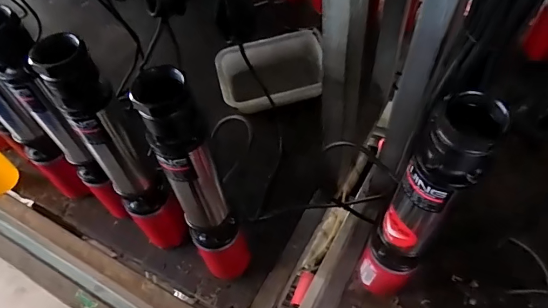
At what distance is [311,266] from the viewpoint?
56.17 inches

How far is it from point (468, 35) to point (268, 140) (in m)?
0.505

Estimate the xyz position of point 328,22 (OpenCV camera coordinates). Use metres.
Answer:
(0.064, -0.153, 0.475)

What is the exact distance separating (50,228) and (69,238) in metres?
0.051

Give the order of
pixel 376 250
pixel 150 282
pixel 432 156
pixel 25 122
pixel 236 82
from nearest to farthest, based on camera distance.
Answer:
1. pixel 432 156
2. pixel 376 250
3. pixel 25 122
4. pixel 150 282
5. pixel 236 82

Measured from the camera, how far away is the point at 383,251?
57.3 centimetres

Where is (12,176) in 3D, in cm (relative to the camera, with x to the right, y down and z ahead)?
(-54.8, 4.7, 85.7)

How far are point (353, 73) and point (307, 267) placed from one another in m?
0.999

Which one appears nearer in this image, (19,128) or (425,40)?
(425,40)

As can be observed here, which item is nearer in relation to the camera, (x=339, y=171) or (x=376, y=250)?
(x=376, y=250)

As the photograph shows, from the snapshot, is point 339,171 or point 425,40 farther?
point 339,171

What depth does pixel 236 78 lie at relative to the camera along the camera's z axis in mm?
995

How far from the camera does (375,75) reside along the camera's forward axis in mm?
831

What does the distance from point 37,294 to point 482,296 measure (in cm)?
151.8

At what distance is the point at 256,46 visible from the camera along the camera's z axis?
0.959 m

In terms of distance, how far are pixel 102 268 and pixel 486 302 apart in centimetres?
67.8

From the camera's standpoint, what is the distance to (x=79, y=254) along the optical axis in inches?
30.73

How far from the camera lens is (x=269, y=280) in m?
0.713

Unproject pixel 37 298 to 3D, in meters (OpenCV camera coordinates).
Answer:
(-0.883, 0.537, 1.522)

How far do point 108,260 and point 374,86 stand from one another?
62.8 cm

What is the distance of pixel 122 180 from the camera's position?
0.606 meters

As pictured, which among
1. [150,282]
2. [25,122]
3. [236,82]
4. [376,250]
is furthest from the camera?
[236,82]

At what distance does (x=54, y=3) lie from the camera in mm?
1140
